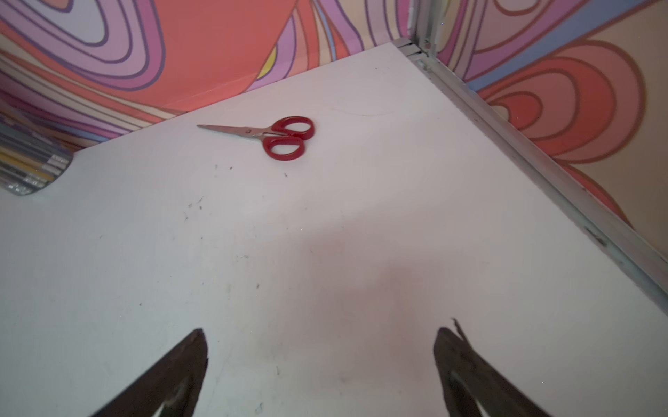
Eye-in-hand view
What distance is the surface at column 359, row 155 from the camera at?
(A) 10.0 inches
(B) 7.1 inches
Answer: A
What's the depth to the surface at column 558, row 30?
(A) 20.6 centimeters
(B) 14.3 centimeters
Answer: A
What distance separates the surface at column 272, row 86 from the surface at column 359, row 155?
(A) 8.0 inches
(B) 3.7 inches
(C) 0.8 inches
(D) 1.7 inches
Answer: A
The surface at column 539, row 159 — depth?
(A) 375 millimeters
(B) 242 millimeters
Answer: B
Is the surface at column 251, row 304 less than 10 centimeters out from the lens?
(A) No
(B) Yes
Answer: A
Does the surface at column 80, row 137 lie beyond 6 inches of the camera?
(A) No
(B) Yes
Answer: B
